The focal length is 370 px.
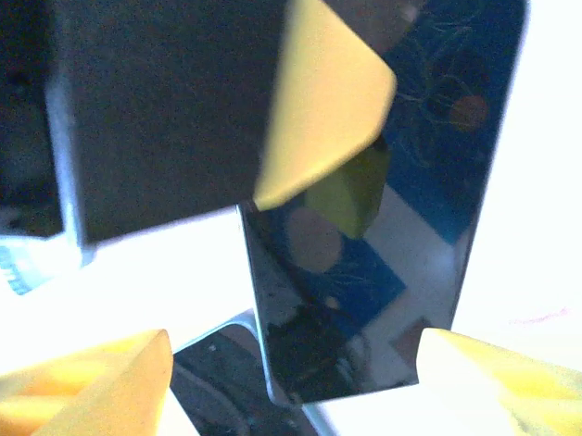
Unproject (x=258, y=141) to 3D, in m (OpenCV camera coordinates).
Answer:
(-0.006, -0.013, 0.061)

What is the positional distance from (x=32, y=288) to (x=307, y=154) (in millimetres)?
243

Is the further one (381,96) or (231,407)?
(231,407)

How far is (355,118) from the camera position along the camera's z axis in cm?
7.3

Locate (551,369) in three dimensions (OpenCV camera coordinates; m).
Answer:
(0.051, 0.030, 0.070)

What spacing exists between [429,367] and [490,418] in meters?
0.026

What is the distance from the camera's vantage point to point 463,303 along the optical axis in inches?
6.24

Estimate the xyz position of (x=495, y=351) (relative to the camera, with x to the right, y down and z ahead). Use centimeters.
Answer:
(4.4, 2.9, 7.8)

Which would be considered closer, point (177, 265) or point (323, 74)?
point (323, 74)

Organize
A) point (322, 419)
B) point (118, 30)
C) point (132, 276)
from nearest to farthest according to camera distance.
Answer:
1. point (118, 30)
2. point (322, 419)
3. point (132, 276)

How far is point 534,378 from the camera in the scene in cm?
7.1

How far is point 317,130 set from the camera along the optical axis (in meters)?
0.066

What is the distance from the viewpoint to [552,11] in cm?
13.2

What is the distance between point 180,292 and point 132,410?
0.134 m

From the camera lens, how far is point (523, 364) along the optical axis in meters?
0.072

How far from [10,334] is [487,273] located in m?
0.305

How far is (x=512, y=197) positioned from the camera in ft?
0.478

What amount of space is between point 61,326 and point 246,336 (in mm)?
140

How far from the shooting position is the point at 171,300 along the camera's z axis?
0.207 metres

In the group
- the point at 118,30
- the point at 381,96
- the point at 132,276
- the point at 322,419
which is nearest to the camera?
the point at 118,30

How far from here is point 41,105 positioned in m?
0.056

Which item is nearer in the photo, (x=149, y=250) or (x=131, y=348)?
(x=131, y=348)

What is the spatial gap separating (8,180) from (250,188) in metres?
0.041
